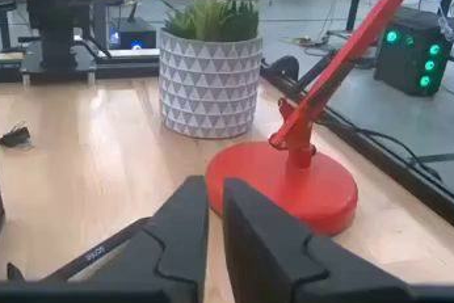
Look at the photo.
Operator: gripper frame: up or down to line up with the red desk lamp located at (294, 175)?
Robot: Shift down.
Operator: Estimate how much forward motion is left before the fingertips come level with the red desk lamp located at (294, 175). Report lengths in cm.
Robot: Around 27.8cm to go.
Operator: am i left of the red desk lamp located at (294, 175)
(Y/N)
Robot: Y.
